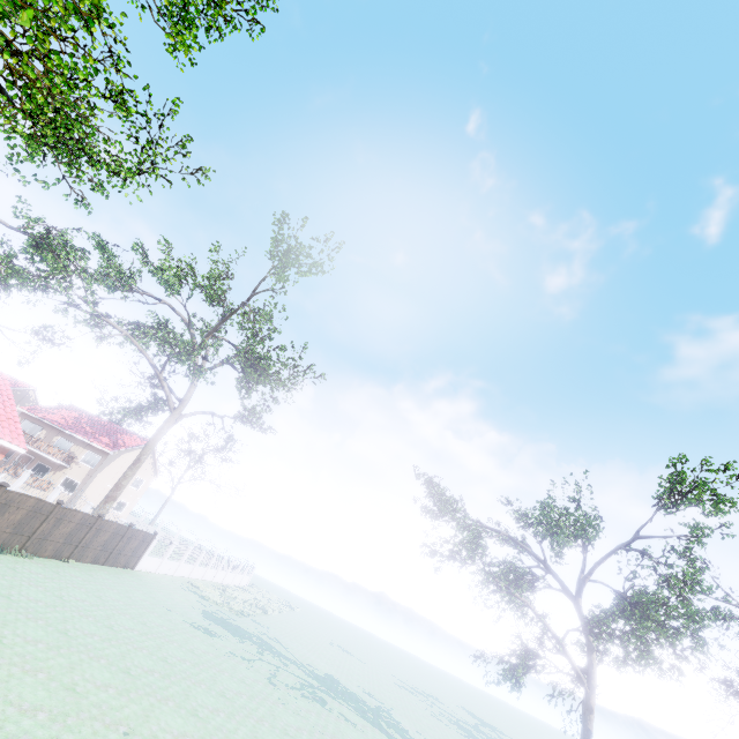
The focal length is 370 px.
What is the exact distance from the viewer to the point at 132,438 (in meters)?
44.8

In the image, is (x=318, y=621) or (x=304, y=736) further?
(x=318, y=621)

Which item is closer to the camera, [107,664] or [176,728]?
[176,728]

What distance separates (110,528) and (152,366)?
741 inches

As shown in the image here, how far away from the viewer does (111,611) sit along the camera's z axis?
1578 cm

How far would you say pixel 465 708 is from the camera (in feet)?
129

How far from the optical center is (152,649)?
46.0 ft

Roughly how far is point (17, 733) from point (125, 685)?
4.11 meters

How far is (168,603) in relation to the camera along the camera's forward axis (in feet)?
70.7

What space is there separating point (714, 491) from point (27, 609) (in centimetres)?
2497

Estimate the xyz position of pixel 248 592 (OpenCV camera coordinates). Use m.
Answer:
(-14.51, 26.87, 44.44)

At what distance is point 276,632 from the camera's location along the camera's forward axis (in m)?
29.7

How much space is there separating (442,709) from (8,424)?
130 ft

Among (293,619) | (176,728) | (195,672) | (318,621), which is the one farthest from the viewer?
(318,621)

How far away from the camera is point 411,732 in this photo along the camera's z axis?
20.4m

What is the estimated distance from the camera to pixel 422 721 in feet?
80.9

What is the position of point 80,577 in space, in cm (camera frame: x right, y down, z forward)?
(-1421, 1024, 1816)

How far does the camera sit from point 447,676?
6512 centimetres

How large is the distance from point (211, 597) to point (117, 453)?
20.8 m

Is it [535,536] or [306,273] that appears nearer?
[535,536]

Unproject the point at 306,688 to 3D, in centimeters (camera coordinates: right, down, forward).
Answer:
(-313, 1589, 1839)

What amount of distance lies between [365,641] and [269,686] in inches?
1887

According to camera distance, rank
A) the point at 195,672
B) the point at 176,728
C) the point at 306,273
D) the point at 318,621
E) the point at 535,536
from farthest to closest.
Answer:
the point at 318,621
the point at 306,273
the point at 535,536
the point at 195,672
the point at 176,728
